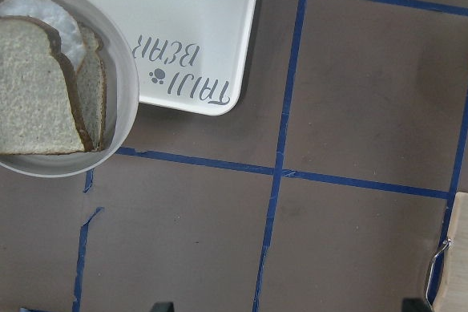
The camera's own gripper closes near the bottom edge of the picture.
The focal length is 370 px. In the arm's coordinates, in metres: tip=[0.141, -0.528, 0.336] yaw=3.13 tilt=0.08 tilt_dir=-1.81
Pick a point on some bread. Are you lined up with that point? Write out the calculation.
Bread: at (42, 121)
Where the gripper would land: (263, 208)
Offset right in the image ≈ -0.206 m
Offset up in the image ≈ 0.105 m
Image right, in the arm's axes = (cos(yaw), sin(yaw)) = (cos(3.13), sin(3.13)) = (-1.000, 0.012)
Image up, in the arm's axes = (-sin(yaw), cos(yaw)) = (-0.012, -1.000)
Move = offset right × image right + offset up × image up = -0.206 × (-1.000, 0.012) + 0.105 × (-0.012, -1.000) = (0.205, -0.107) m
Target = tip + move = (0.141, -0.528) + (0.205, -0.107) = (0.346, -0.635) m
Length of the move = √(0.205² + (-0.107)²) = 0.231 m
Lined up (within 0.02 m)? 0.231 ≥ 0.02, so no
